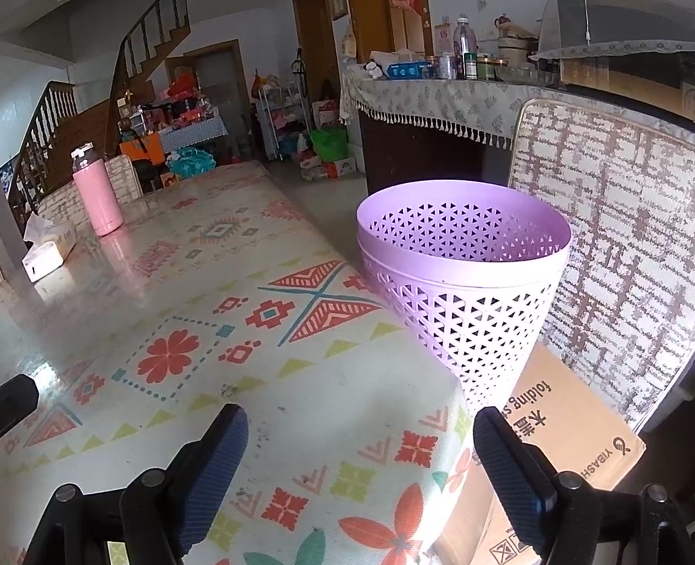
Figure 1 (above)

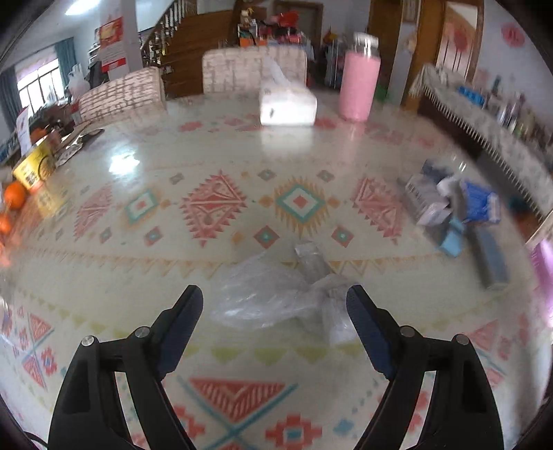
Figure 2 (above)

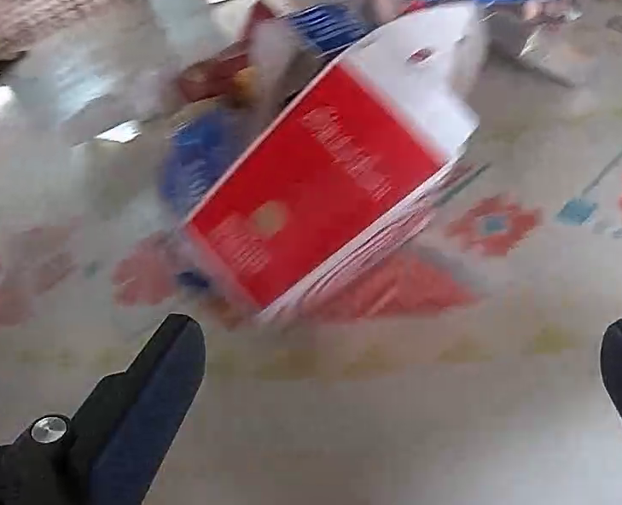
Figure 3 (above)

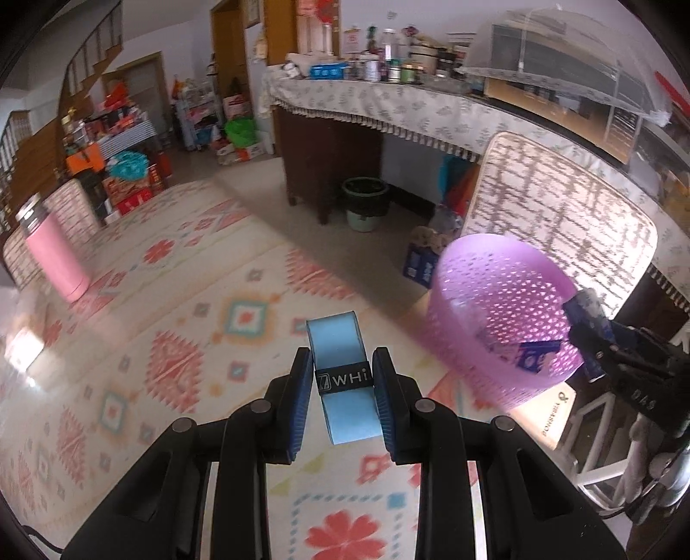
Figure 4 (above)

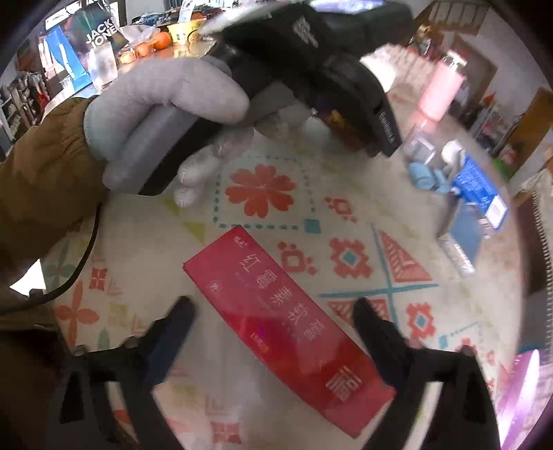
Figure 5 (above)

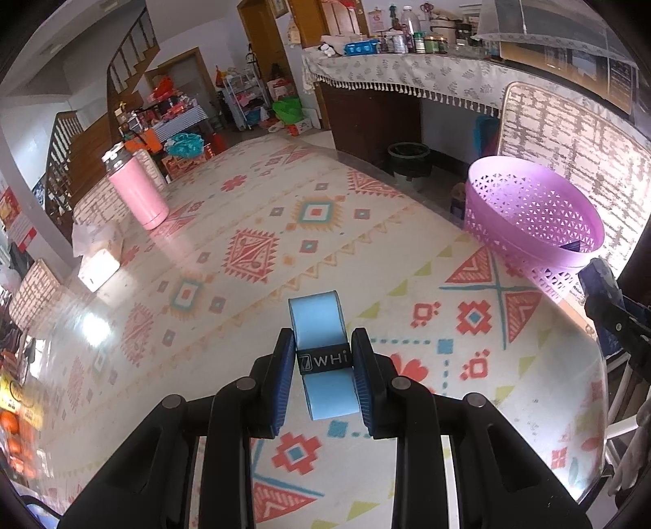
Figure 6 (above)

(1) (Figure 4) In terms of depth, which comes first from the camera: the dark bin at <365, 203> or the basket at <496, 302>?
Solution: The basket
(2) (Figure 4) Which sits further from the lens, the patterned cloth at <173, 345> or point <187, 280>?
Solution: Point <187, 280>
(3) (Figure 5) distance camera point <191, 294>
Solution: Approx. 0.118 m
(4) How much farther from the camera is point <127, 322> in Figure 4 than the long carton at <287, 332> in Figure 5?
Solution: 0.139 m
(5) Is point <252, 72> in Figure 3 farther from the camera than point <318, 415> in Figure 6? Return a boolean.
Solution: True
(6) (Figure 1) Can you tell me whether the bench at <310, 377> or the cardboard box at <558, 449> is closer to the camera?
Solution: The bench
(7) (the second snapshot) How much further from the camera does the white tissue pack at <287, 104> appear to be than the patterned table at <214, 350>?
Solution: Approx. 0.173 m
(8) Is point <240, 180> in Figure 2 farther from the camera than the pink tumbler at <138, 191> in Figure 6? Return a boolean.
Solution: False
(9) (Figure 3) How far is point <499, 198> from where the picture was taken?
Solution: Approx. 0.213 m
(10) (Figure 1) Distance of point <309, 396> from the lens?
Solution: Approx. 0.180 m
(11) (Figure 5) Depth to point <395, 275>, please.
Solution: Approx. 0.137 m
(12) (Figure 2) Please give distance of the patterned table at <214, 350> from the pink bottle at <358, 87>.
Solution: Approx. 0.445 m
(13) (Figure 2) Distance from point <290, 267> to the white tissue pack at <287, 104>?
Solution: Approx. 0.269 m
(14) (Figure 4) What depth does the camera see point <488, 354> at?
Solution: Approx. 0.190 m
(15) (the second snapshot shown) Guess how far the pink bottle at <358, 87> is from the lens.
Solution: Approx. 0.311 m
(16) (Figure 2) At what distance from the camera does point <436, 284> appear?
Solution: Approx. 0.161 m
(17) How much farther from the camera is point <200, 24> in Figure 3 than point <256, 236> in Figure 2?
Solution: 0.325 m
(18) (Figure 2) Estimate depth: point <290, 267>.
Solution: Approx. 0.174 m
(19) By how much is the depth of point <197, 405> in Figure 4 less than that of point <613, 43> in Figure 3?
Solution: 0.075 m
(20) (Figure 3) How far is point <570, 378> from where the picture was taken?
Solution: Approx. 0.151 m
